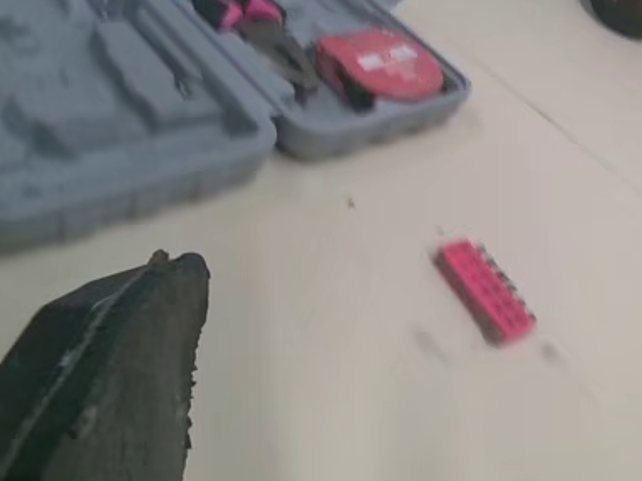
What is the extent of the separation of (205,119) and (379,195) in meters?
0.080

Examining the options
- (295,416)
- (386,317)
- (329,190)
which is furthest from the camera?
(329,190)

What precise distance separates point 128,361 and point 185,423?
0.025 meters

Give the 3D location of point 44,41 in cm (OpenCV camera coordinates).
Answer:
(-11.9, -8.6, 29.0)

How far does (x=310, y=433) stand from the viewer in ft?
0.664

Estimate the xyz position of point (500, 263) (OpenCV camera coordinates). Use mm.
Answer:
(76, 10, 276)

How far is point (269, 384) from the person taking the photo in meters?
0.211

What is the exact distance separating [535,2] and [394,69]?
0.252m

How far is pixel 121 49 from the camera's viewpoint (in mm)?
290

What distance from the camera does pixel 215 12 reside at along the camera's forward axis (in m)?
0.329

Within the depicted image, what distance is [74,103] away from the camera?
25.9 cm

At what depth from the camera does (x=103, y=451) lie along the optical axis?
2.58 inches

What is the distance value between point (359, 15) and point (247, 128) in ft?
0.461

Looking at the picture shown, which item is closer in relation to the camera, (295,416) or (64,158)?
(295,416)

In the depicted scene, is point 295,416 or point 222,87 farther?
point 222,87

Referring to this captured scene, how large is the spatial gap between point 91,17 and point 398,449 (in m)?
0.236

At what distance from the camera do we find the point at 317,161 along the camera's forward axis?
0.292 metres

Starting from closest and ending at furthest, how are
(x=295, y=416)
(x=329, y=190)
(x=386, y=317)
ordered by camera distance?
1. (x=295, y=416)
2. (x=386, y=317)
3. (x=329, y=190)

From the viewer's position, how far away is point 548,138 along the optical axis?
0.362 metres

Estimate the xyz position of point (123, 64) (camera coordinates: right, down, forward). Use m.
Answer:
(-0.083, -0.075, 0.283)

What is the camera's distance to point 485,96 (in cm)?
37.5

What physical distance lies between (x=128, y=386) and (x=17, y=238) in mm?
166

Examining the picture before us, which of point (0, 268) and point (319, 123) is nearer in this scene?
point (0, 268)
